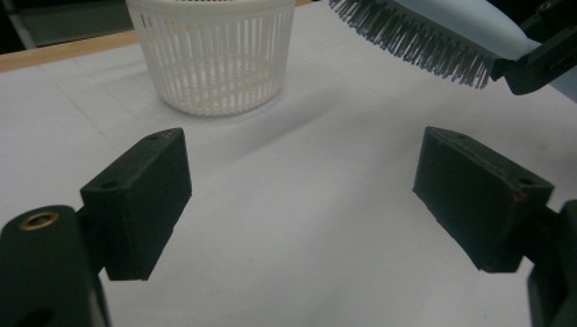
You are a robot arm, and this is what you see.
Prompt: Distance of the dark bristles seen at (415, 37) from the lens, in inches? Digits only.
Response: 6.7

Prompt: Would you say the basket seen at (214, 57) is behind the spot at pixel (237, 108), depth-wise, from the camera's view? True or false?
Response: false

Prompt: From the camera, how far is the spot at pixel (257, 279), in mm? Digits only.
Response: 158

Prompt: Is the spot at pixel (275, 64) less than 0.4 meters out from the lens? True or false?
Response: true

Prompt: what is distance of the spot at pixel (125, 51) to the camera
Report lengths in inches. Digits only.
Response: 13.6

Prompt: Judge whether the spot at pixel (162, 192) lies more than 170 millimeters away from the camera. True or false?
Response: false

